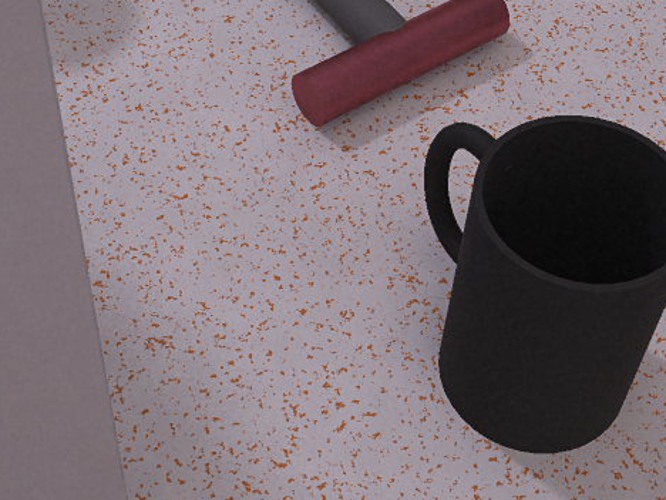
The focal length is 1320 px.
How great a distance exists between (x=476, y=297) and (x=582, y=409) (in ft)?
0.21

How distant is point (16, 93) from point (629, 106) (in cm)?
43.2

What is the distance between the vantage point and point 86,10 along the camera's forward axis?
2.140ft

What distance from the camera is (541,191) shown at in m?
0.50

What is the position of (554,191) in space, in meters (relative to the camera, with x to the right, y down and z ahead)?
(0.084, -0.022, 0.505)

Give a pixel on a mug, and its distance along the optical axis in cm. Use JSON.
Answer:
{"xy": [571, 224], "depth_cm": 51.9}

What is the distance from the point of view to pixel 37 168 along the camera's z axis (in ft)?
0.88

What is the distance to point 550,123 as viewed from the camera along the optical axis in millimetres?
472

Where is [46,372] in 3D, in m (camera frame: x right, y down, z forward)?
(-0.070, 0.030, 0.324)

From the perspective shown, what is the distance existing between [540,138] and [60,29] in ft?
0.90

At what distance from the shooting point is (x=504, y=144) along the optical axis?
466 millimetres

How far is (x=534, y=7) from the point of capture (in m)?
0.67

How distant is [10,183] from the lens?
26.7 cm

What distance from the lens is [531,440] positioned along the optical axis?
51.1 centimetres
